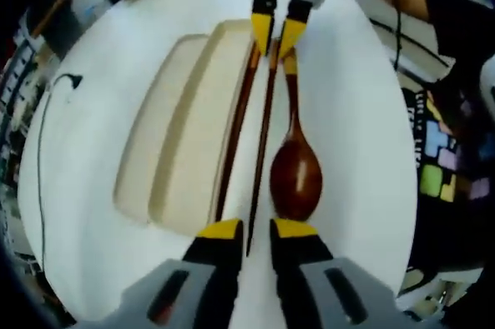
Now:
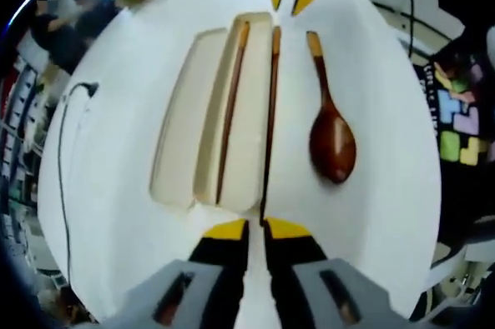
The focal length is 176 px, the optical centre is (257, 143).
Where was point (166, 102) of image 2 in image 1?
[136, 108]
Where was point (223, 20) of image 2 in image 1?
[206, 25]
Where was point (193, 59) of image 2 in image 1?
[169, 65]
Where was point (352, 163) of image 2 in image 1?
[317, 199]
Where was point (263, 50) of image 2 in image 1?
[239, 63]
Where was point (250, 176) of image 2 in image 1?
[206, 200]
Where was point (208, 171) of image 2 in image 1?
[165, 189]
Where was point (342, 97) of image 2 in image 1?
[316, 123]
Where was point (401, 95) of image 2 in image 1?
[384, 124]
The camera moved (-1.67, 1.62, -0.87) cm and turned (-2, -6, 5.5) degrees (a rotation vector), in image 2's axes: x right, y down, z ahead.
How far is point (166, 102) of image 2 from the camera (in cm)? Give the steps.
In image 1: (136, 108)
Lens distortion: too large to triangulate
Estimated depth ≈ 19.0 cm
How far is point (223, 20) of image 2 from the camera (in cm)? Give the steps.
In image 1: (206, 25)
Lens distortion: too large to triangulate
Estimated depth ≈ 23.7 cm
